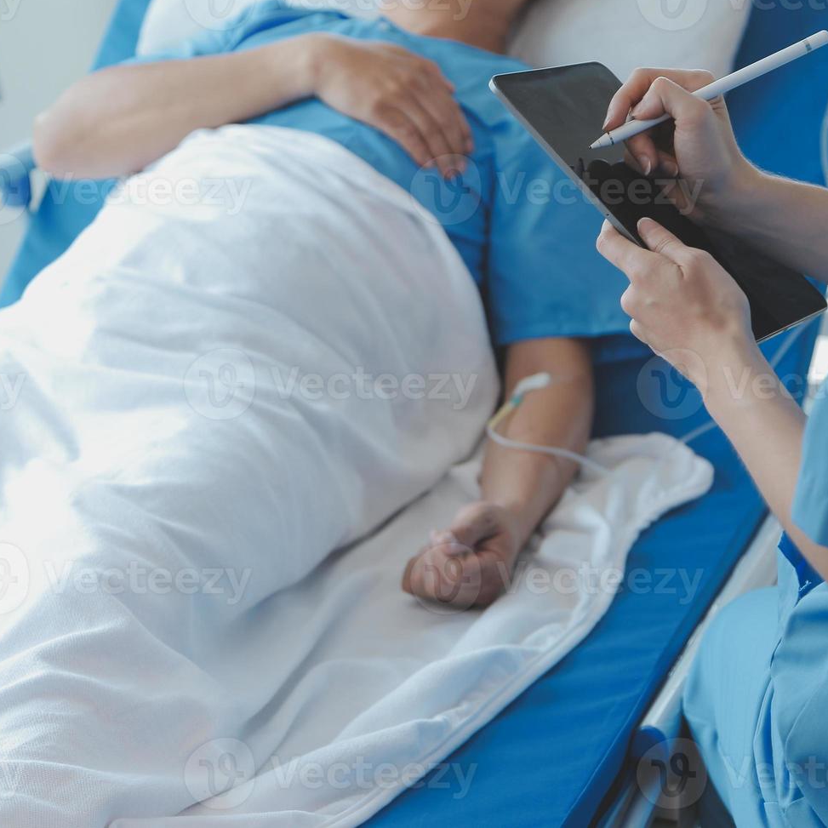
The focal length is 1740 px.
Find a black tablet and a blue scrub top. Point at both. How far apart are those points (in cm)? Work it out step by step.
Black tablet: pixel (636, 193), depth ≈ 104.9 cm
Blue scrub top: pixel (472, 207), depth ≈ 150.9 cm
Difference in the image plane ≈ 11.7 cm
Depth difference = 150.9 − 104.9 = 46.0 cm
Total distance = √(difference in the image plane² + depth difference²) = √(11.7² + 46.0²) = 47.5 cm
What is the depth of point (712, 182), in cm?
107.8
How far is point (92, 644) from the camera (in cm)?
100.9
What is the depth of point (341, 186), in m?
1.414
